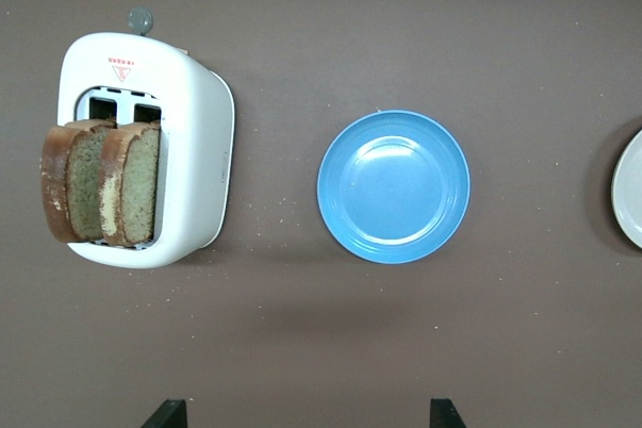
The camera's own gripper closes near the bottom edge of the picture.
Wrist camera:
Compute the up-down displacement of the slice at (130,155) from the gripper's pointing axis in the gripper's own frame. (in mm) 124 mm up relative to the gripper axis.
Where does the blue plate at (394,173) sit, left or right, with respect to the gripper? Right, no doubt.
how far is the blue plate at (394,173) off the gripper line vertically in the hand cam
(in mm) 133 mm up in the tool frame.
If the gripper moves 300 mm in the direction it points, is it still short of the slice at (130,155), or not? No.
